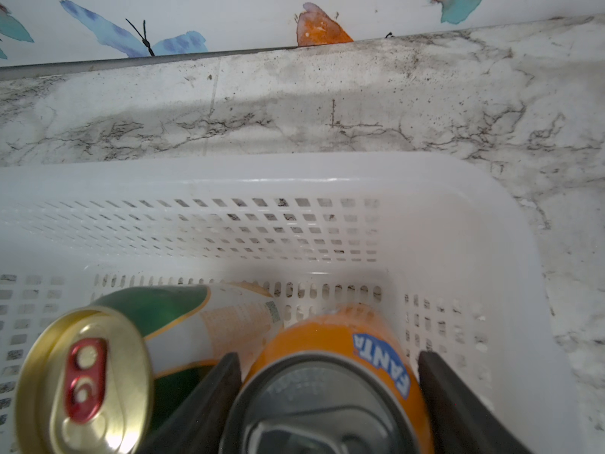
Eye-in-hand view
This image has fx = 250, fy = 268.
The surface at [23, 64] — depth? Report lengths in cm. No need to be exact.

~35 cm

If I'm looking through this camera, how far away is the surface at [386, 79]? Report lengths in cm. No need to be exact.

~22 cm

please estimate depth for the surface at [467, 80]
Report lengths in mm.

~196 mm

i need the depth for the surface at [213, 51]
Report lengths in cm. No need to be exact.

~28 cm

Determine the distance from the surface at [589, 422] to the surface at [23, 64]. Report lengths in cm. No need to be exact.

~64 cm

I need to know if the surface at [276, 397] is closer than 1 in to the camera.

no

